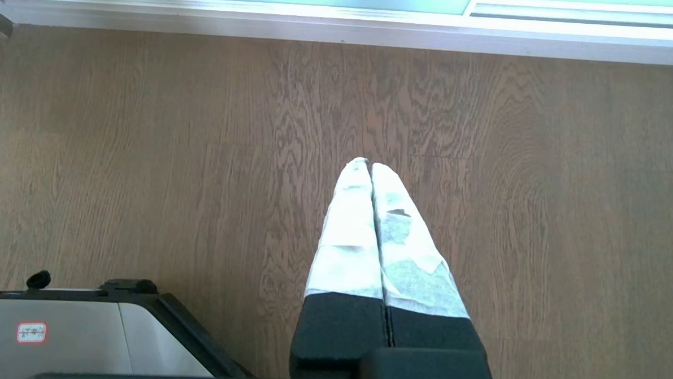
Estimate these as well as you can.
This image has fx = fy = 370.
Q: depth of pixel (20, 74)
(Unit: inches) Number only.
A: 28.5
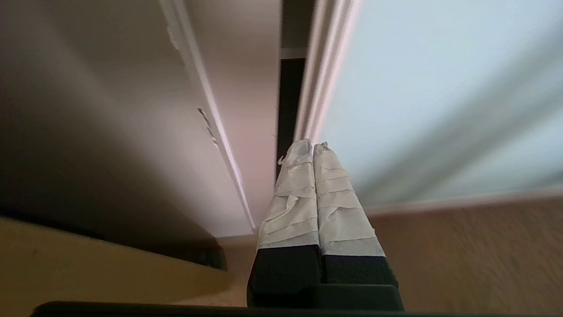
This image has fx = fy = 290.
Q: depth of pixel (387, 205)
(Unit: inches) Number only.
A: 29.4
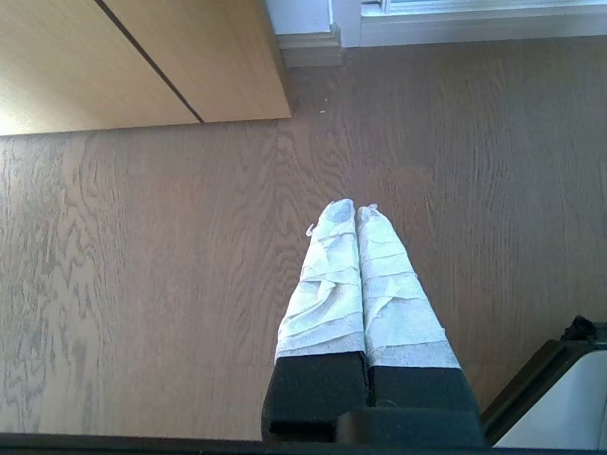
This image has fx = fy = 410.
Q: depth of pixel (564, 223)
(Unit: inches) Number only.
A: 26.3
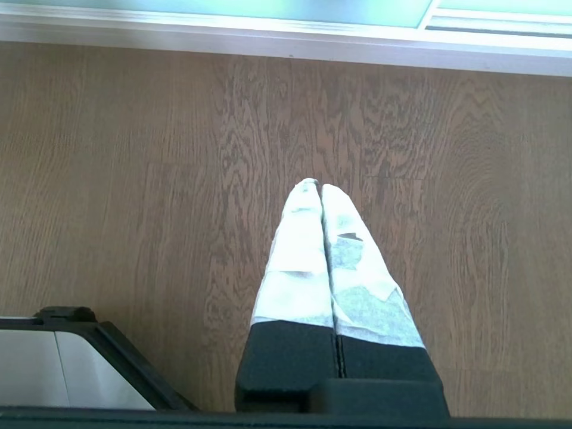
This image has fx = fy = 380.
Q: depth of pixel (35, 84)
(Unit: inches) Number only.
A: 28.6
